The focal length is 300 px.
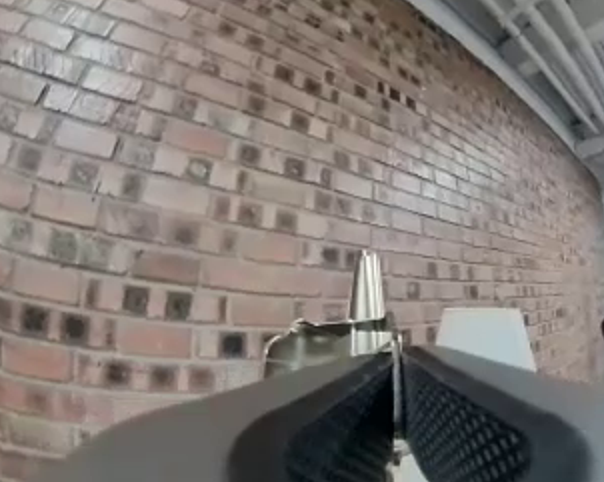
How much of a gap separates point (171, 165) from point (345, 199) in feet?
1.21

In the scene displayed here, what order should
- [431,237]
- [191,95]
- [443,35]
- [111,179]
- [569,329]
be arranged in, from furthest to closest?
[569,329], [443,35], [431,237], [191,95], [111,179]

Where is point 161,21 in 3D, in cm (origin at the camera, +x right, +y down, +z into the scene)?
(-32.2, -44.0, 53.5)

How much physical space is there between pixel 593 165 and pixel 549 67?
4.971ft

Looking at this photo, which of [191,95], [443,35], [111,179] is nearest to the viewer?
[111,179]

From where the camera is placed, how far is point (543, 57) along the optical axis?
1240 millimetres

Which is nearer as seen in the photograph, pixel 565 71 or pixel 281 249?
pixel 281 249

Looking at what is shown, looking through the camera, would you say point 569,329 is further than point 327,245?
Yes

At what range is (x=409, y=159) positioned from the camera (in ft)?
2.64

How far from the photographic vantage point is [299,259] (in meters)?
0.62

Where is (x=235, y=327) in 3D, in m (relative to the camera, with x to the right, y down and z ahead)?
(-0.120, 0.151, 0.544)

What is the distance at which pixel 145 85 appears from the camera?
51.7 cm

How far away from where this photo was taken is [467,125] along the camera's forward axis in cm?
99.3

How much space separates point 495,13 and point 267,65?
125.8 centimetres

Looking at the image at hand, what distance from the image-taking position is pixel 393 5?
2.998 ft

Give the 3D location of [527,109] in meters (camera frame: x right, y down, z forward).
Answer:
(1.344, -0.797, 1.382)

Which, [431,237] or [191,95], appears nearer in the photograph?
[191,95]

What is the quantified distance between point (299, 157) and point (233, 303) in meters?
0.33

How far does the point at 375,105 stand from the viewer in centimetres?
77.8

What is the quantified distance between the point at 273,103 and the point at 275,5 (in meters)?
0.31

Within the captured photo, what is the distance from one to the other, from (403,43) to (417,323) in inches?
37.27

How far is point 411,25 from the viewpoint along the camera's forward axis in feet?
3.10

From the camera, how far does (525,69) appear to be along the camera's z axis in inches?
54.92
